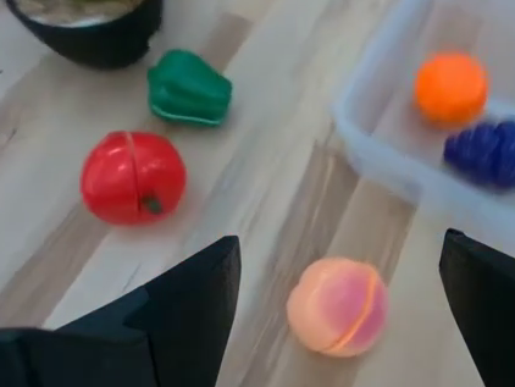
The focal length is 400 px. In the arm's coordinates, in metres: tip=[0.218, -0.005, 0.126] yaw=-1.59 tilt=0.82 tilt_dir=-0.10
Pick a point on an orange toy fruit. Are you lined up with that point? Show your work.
Orange toy fruit: at (337, 304)
Going straight down, the gripper lands at: (303, 312)
Gap right in the image ≈ 0.017 m
Gap up in the image ≈ 0.003 m
Image right, in the arm's axes = (cos(yaw), sin(yaw)) = (cos(-1.59), sin(-1.59)) = (-0.019, -1.000)
Image up, in the arm's axes = (-sin(yaw), cos(yaw)) = (1.000, -0.019)
Move = gap right × image right + gap up × image up = 0.017 × (-0.019, -1.000) + 0.003 × (1.000, -0.019) = (0.003, -0.017) m
Target = tip + move = (0.218, -0.005) + (0.003, -0.017) = (0.221, -0.022) m
Distance to move = √(0.003² + (-0.017)²) = 0.017 m
Lined up (within 0.02 m)? 0.017 < 0.02, so yes
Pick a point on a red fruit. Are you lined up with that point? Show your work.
Red fruit: at (133, 173)
Going straight down, the gripper lands at: (303, 312)
Gap right in the image ≈ -0.094 m
Gap up in the image ≈ 0.069 m
Image right, in the arm's axes = (cos(yaw), sin(yaw)) = (cos(-1.59), sin(-1.59)) = (-0.019, -1.000)
Image up, in the arm's axes = (-sin(yaw), cos(yaw)) = (1.000, -0.019)
Move = gap right × image right + gap up × image up = -0.094 × (-0.019, -1.000) + 0.069 × (1.000, -0.019) = (0.071, 0.093) m
Target = tip + move = (0.218, -0.005) + (0.071, 0.093) = (0.289, 0.088) m
Distance to move = √(0.071² + 0.093²) = 0.117 m
Lined up (within 0.02 m)? 0.117 ≥ 0.02, so no
